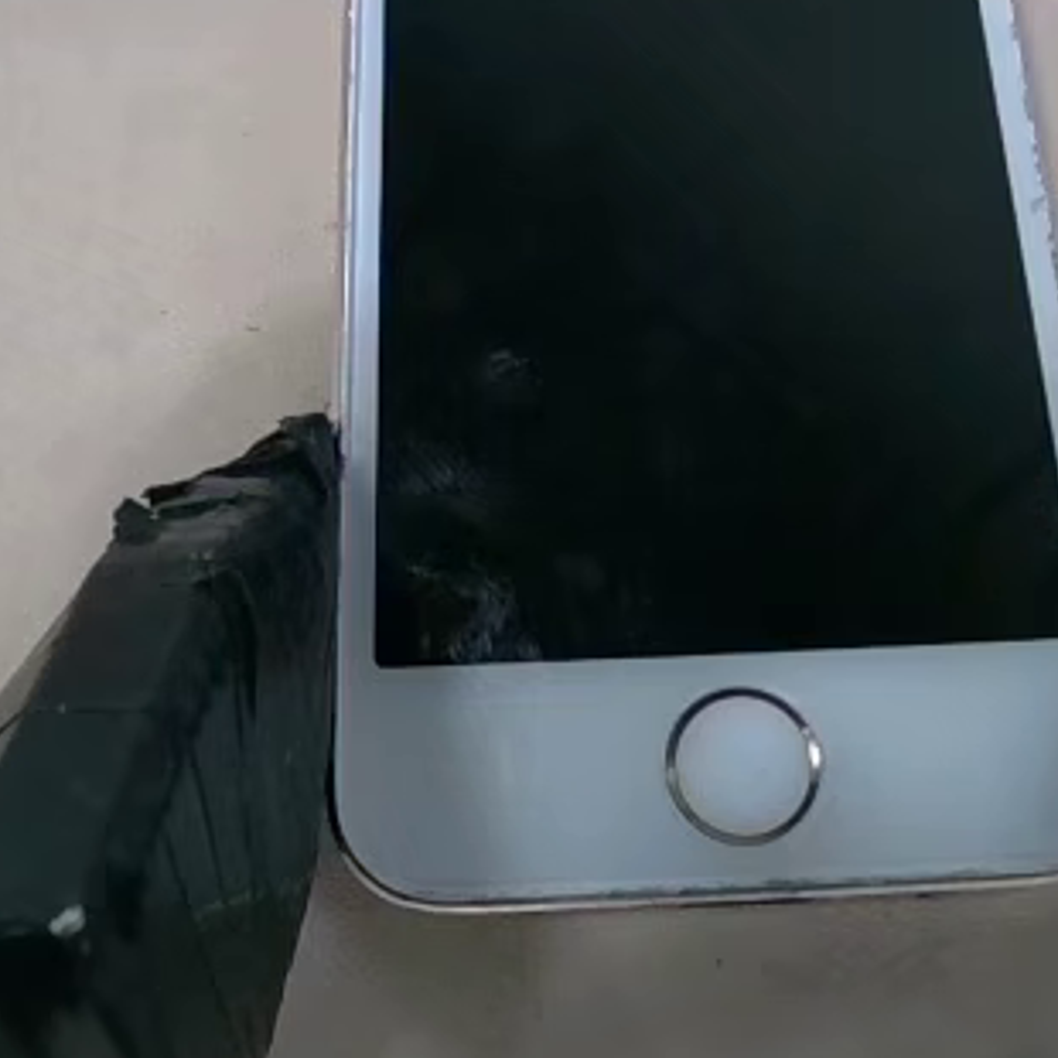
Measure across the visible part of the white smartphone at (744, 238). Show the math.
Actual size: about 5.5 cm
Edges: (343, 254), (1048, 227)
Size in the image = sqrt((1048 - 343)^2 + (254 - 227)^2) = 706 px
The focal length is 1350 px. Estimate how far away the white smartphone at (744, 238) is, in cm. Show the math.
Depth = focal length * actual size / size in the image = 1350 * 5.5 / 706 = 10.5 cm
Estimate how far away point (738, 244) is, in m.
0.10
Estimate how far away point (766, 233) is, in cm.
10.6
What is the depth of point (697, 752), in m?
0.09
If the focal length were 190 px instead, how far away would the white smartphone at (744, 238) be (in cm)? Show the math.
Depth = focal length * actual size / size in the image = 190 * 5.5 / 706 = 1.5 cm
